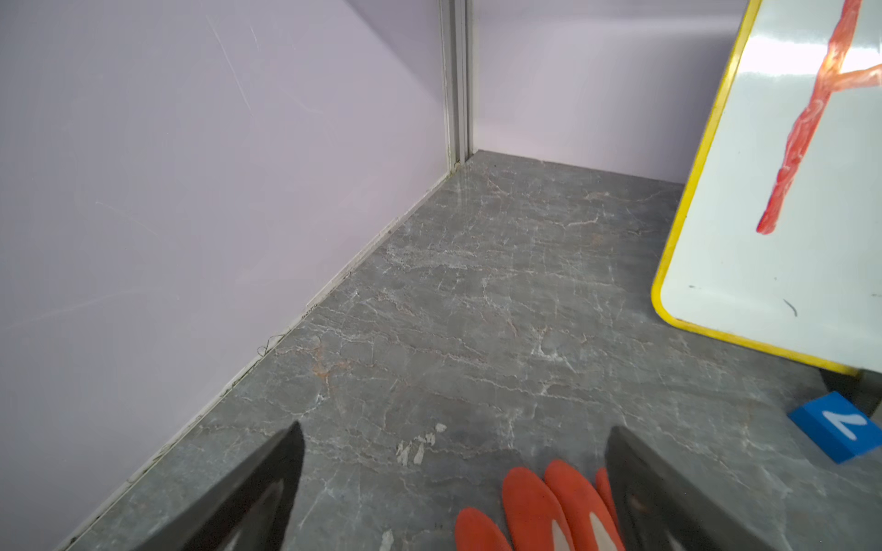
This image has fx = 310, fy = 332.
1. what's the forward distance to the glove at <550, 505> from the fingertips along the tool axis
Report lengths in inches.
1.1 in.
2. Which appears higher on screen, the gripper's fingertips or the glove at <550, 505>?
The gripper's fingertips.
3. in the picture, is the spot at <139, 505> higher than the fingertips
No.
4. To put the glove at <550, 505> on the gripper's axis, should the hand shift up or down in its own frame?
Down.
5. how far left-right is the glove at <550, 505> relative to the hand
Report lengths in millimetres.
Right 55 mm.
